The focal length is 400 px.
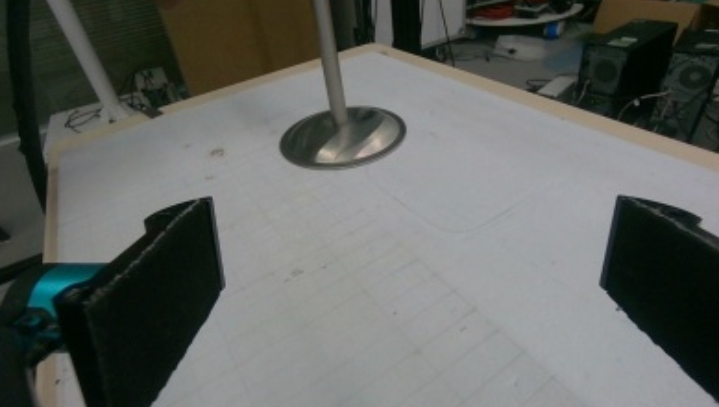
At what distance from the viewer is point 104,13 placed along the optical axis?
2215mm

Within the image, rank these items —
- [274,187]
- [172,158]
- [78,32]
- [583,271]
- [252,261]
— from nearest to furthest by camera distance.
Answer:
[583,271], [252,261], [274,187], [172,158], [78,32]

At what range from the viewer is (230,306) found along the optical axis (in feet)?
0.941

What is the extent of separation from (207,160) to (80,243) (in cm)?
15.5

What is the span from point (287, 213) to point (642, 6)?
271.7cm

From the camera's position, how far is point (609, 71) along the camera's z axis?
1.508m

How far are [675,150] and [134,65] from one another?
2728mm

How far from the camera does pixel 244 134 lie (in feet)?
1.691

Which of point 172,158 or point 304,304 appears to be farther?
point 172,158

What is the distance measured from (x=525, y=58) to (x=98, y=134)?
8.512ft

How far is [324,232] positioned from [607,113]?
1.637m

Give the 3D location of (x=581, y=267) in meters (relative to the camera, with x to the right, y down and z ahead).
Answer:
(0.153, 0.044, 0.273)

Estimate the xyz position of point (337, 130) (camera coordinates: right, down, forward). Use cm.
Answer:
(-2.5, -8.4, 45.9)

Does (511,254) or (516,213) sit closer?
(511,254)

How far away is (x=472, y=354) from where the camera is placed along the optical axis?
0.233 metres

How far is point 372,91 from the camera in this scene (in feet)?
1.891

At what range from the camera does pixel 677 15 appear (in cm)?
204.6

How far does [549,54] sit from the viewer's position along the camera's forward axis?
2554 mm

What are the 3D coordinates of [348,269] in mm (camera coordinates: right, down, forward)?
(-8, 49, 300)

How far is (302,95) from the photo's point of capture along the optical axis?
1.973ft

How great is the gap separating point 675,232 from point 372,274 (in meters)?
0.232

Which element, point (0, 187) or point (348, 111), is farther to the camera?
point (0, 187)

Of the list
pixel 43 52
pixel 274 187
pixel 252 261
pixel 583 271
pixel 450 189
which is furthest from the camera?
pixel 43 52
